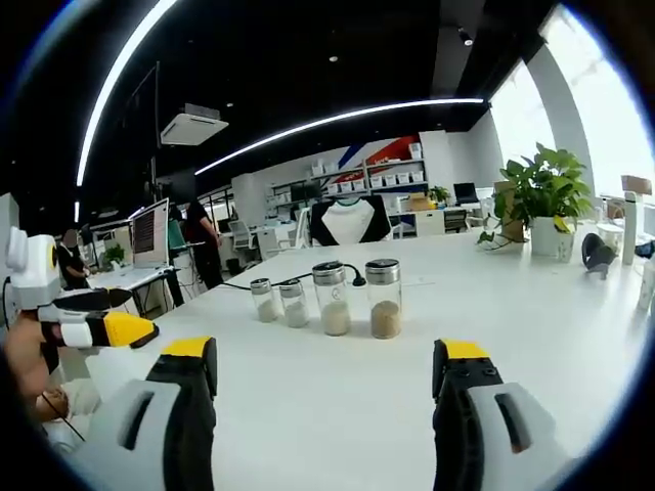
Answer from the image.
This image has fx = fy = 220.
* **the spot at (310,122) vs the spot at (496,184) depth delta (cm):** 279
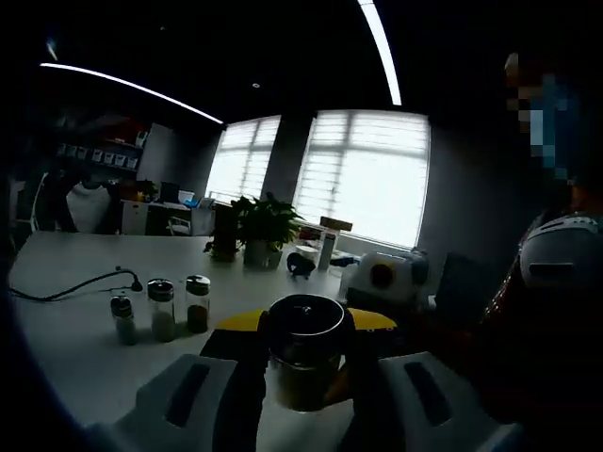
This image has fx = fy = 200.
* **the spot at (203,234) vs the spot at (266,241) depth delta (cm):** 73
